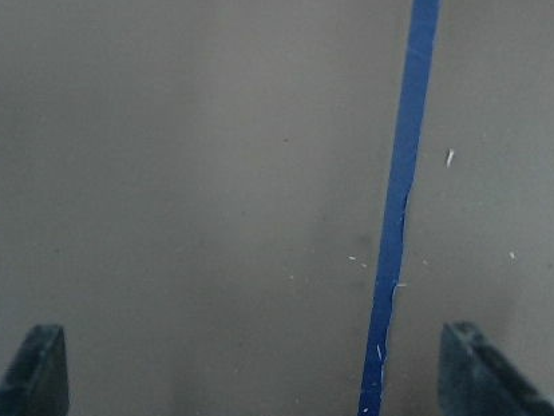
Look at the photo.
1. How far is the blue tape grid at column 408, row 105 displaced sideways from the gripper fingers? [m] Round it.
right 0.06
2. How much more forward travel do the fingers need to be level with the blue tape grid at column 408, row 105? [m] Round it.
0.08
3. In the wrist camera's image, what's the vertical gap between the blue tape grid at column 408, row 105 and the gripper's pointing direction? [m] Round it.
up 0.05
